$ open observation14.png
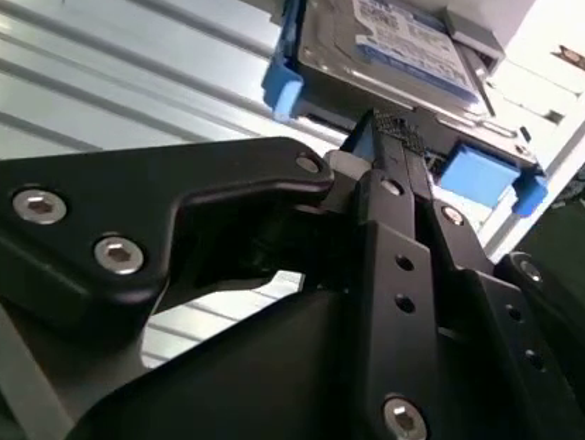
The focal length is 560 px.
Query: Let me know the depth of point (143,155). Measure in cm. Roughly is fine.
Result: 9 cm, roughly.
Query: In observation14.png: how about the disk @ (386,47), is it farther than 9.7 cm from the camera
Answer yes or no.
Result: yes
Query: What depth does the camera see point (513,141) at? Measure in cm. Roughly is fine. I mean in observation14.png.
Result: It's 21 cm away.
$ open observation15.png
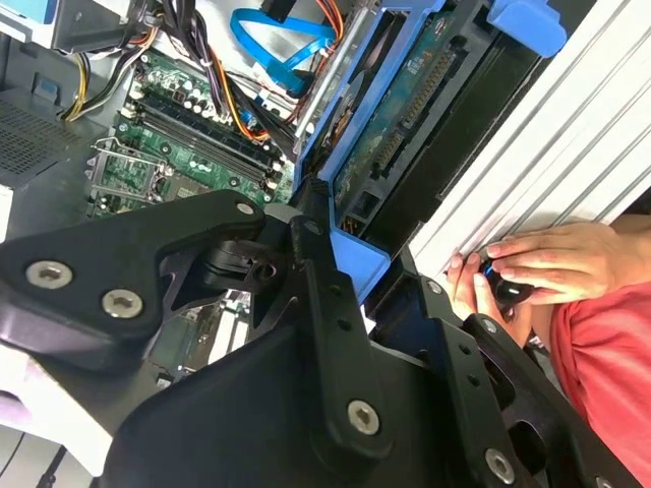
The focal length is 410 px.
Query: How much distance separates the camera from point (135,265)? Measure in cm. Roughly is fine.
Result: Close to 7 cm.
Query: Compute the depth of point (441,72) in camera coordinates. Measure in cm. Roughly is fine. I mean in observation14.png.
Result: Its depth is about 24 cm.
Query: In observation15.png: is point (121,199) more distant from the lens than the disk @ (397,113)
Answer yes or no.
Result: yes
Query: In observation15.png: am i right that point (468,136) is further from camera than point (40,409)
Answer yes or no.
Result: yes
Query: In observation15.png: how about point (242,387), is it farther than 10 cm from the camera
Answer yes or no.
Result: no
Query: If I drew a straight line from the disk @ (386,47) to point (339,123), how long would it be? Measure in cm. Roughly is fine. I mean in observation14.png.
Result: Just about 5 cm.
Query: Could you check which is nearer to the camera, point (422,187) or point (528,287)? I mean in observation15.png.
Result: Point (422,187) sits closer.
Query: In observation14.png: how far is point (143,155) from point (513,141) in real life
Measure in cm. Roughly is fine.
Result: It comes to 17 cm.
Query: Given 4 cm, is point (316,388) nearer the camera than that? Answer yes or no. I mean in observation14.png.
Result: no
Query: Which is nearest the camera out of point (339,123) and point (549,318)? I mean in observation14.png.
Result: Should be point (549,318).
